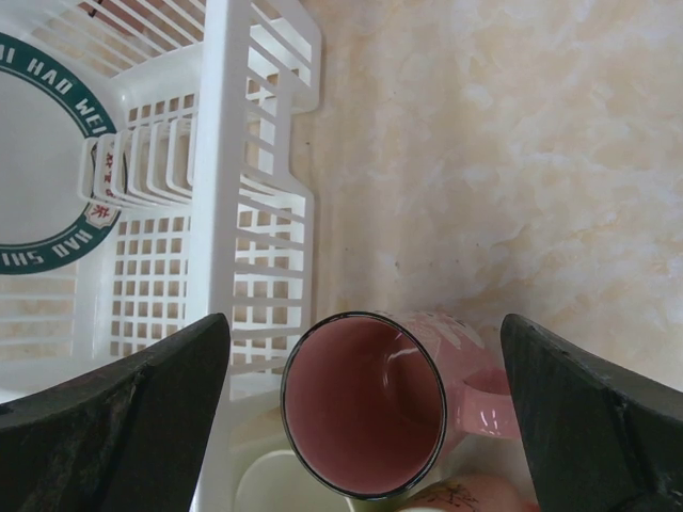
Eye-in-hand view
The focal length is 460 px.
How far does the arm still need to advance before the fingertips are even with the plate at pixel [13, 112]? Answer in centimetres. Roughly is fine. 27 centimetres.
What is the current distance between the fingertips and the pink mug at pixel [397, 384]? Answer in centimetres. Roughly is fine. 18 centimetres.
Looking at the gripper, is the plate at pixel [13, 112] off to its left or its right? Left.
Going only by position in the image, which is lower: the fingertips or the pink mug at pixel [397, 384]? The pink mug at pixel [397, 384].
